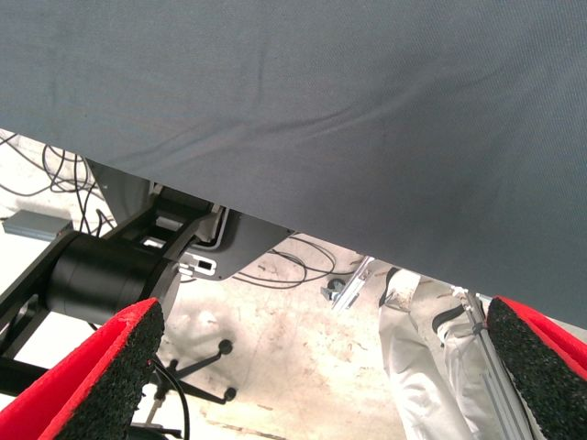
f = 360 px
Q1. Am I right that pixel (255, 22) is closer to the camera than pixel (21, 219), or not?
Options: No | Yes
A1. Yes

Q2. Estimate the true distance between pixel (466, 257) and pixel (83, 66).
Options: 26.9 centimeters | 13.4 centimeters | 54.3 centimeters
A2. 26.9 centimeters

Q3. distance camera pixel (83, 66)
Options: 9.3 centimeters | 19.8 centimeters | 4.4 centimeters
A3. 19.8 centimeters

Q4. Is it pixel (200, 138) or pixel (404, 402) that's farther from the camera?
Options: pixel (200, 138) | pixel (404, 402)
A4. pixel (404, 402)

